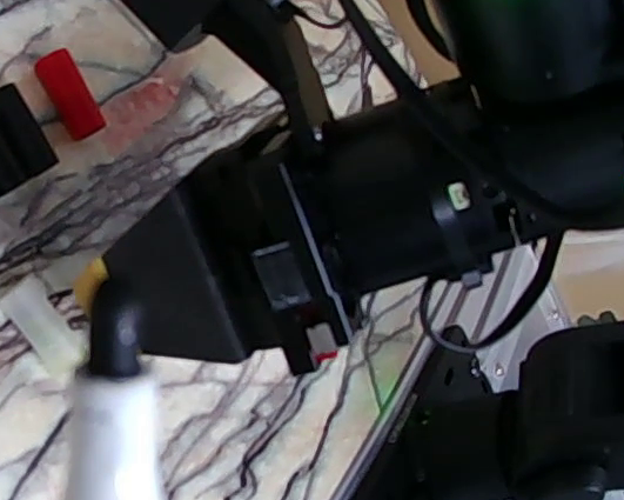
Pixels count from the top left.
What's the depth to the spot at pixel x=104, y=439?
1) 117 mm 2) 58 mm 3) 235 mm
2) 58 mm
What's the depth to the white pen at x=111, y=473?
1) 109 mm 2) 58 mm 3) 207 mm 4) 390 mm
2) 58 mm
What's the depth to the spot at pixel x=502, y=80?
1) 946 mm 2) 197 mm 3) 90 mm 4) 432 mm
2) 197 mm
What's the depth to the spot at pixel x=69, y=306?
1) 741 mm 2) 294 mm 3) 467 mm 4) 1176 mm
2) 294 mm
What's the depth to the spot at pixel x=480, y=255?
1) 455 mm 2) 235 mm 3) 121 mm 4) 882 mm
2) 235 mm
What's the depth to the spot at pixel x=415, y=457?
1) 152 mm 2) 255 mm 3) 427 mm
3) 427 mm
